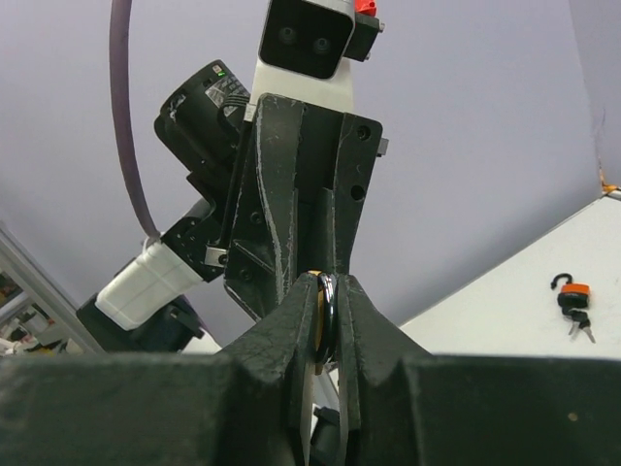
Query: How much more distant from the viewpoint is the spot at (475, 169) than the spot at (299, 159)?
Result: by 0.605 m
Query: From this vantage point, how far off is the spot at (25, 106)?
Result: About 0.589 m from the camera.
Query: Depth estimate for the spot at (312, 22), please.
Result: Roughly 0.200 m from the viewpoint.
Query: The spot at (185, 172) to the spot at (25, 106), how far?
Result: That's roughly 0.223 m.
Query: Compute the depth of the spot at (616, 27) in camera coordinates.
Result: Roughly 0.690 m.
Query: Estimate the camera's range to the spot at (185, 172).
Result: Estimated at 0.673 m.
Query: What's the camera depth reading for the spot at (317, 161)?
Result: About 0.211 m from the camera.
